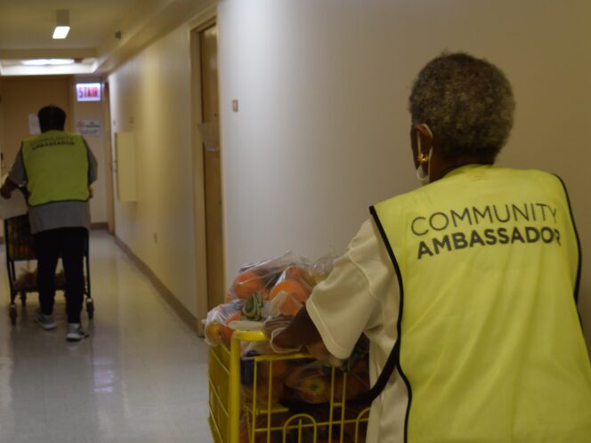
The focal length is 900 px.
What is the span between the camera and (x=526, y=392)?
1.70 meters

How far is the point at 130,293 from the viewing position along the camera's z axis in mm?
8613

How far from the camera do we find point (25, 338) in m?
6.79

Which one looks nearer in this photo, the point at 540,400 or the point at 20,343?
the point at 540,400

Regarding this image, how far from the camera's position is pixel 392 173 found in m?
3.26

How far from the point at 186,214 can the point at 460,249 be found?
18.9 feet

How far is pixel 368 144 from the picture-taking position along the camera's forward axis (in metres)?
3.50

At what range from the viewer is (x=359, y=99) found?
3590 millimetres

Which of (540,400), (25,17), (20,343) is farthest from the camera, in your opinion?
(25,17)

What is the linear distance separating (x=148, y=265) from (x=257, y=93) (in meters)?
4.67

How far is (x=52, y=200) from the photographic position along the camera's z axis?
6.59 meters

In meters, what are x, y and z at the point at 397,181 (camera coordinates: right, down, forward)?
(0.36, -0.14, 3.22)

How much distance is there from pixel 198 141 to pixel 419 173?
16.7ft

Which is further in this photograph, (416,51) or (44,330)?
(44,330)

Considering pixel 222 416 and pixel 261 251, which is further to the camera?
pixel 261 251

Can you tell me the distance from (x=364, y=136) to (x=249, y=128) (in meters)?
1.95

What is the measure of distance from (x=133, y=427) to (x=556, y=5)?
11.0 feet

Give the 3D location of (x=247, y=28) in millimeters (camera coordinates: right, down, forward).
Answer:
(-285, -1159, 5348)

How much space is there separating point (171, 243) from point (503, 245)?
6511mm

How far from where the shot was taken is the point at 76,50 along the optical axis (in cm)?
1231

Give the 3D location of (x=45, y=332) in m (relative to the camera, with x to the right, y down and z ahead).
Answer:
(-1.97, 0.88, 7.01)

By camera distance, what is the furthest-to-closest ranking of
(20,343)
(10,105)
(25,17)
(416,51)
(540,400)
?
(10,105) → (25,17) → (20,343) → (416,51) → (540,400)

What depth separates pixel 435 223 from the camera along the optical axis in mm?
1703
